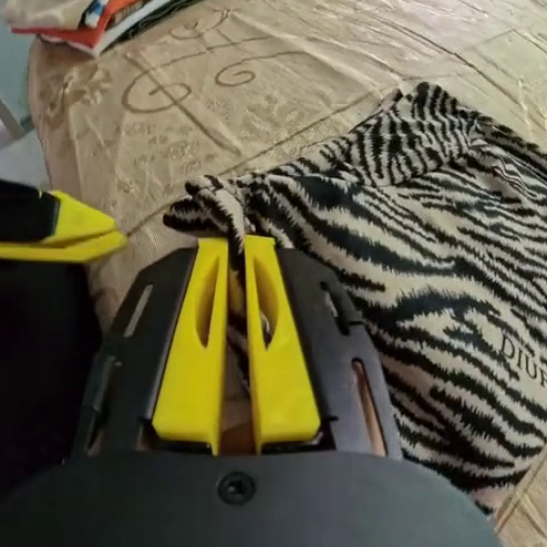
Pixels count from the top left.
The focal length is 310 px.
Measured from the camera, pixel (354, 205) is 0.236 metres away.
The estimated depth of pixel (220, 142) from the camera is 0.320 metres.
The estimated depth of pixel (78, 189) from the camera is 0.314 metres.
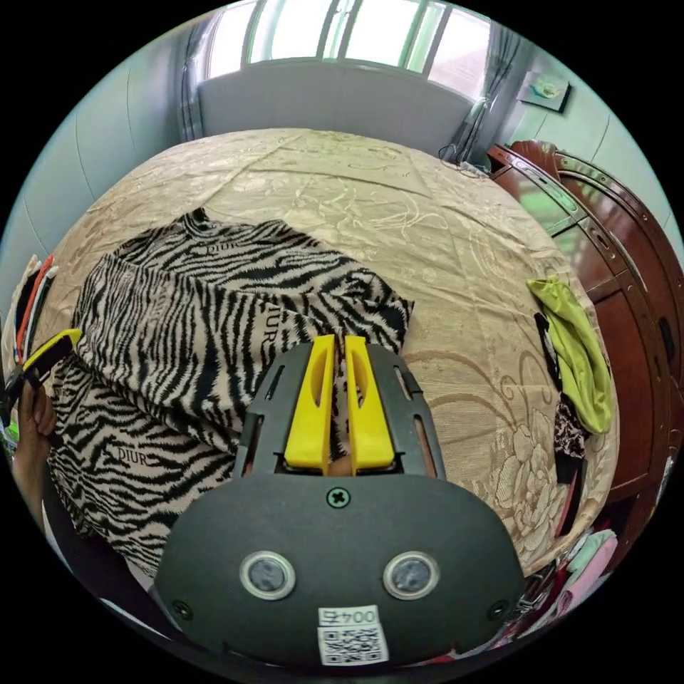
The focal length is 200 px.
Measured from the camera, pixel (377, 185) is 0.480 metres away.
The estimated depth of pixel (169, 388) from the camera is 0.185 metres.
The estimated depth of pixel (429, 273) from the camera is 0.352 metres.
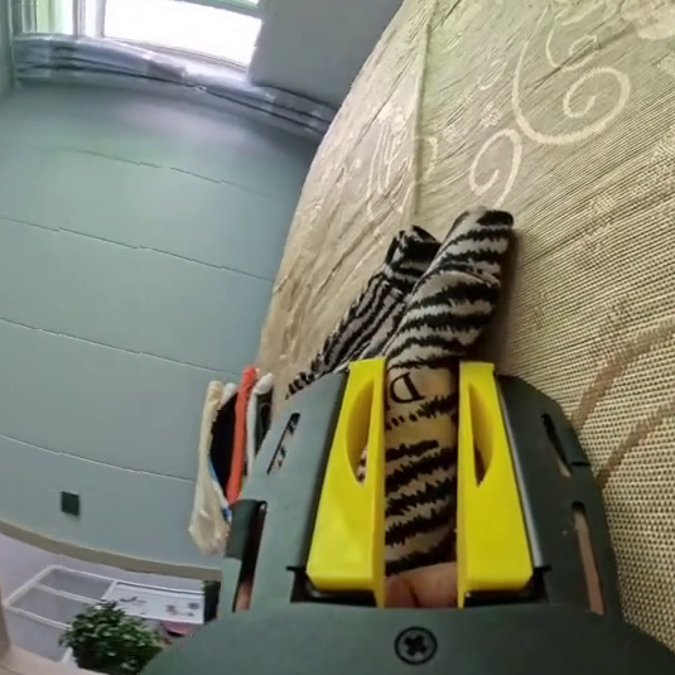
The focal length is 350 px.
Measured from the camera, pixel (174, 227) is 2.269 metres away.
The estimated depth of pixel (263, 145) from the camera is 2.657 metres.
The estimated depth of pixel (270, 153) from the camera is 2.668 metres.
